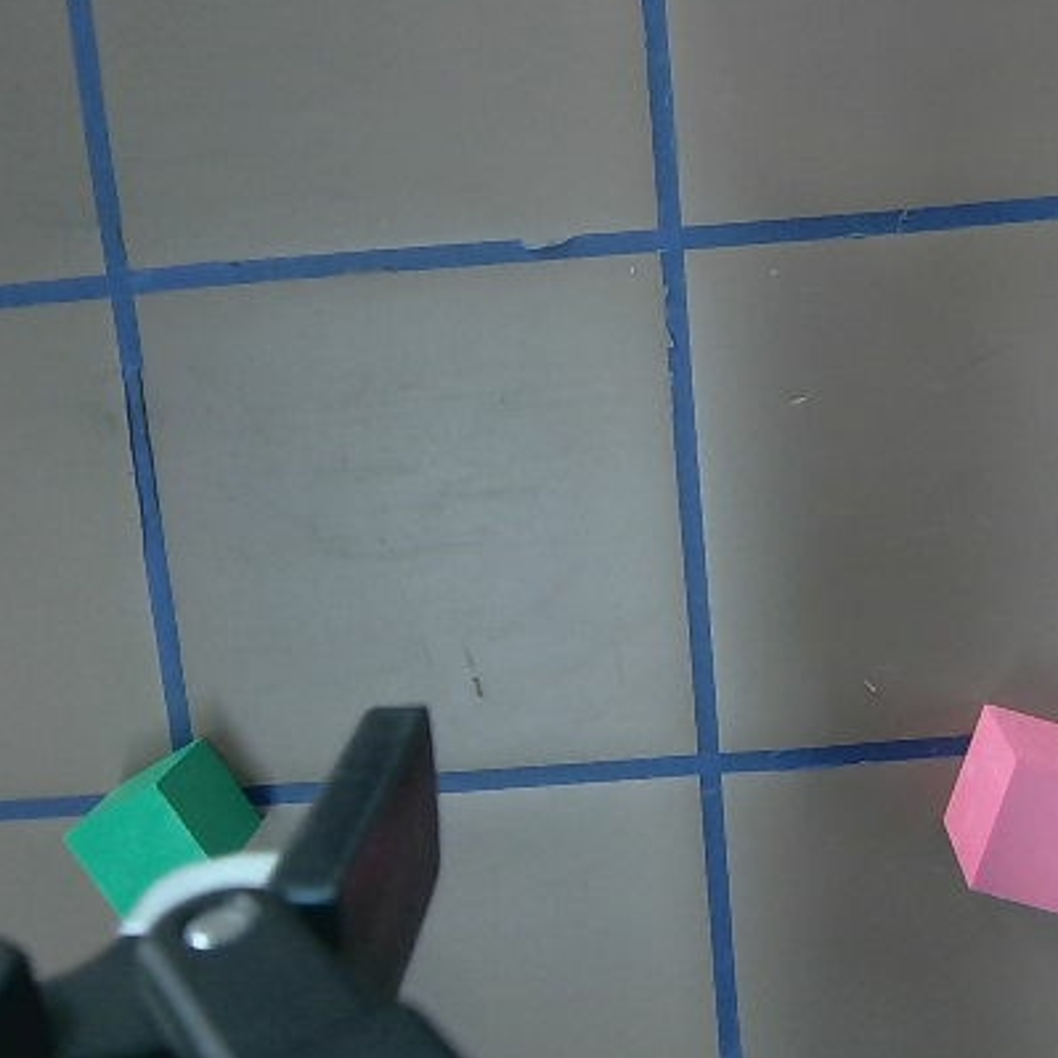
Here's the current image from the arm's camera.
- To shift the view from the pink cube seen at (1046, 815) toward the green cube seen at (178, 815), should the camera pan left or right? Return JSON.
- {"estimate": "left"}
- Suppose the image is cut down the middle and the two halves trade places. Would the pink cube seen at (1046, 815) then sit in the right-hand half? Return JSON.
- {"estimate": "no"}
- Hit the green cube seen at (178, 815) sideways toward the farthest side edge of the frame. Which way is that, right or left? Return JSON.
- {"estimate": "right"}
